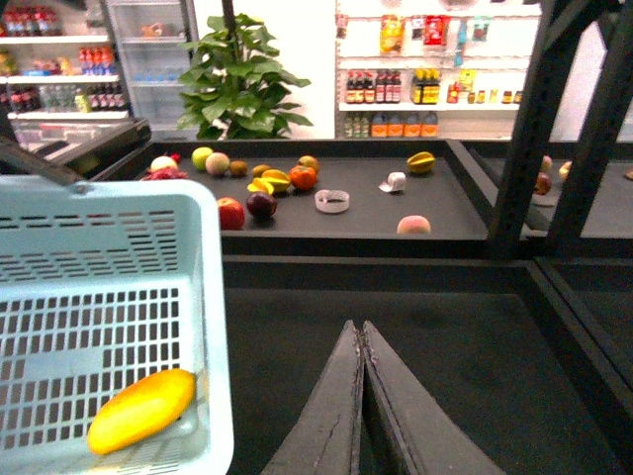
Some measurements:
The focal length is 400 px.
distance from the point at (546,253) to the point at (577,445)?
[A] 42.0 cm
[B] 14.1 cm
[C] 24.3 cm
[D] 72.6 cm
[A] 42.0 cm

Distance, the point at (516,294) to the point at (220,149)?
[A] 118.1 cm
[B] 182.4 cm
[A] 118.1 cm

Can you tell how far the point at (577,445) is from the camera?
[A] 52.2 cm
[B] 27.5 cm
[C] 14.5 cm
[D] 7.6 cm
[A] 52.2 cm

